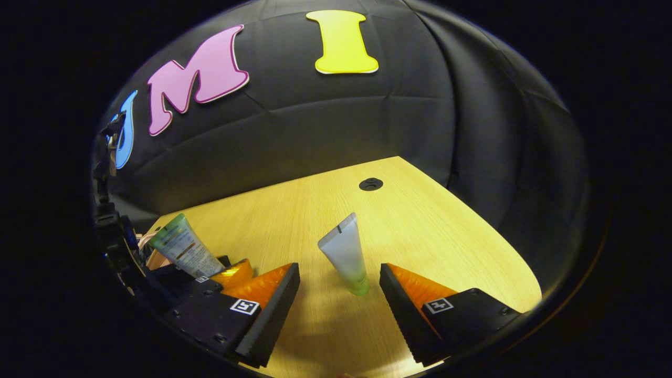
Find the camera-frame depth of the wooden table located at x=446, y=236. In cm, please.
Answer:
20.3 centimeters.
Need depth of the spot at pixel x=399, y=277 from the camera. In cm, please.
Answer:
Somewhere near 11.1 centimeters.
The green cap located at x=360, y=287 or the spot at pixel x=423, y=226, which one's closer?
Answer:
Looks like the green cap located at x=360, y=287.
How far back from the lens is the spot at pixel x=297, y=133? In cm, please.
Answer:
About 39.2 centimeters from the camera.
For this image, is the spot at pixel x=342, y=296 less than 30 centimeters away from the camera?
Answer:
Yes
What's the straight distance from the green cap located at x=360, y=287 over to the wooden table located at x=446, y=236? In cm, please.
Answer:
Straight line: 15.3 centimeters.
